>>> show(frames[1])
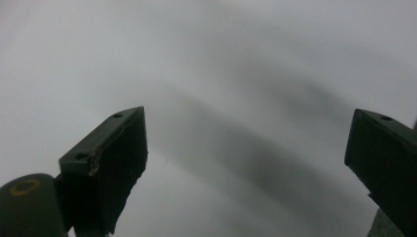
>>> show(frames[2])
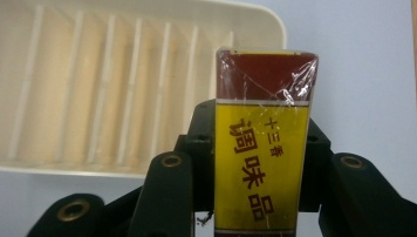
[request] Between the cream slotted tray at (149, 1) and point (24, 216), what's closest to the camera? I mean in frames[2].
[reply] That's the cream slotted tray at (149, 1).
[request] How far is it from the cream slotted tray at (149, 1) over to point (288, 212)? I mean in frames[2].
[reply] My estimate is 19.0 cm.
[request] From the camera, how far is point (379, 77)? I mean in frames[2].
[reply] Around 30.8 cm.
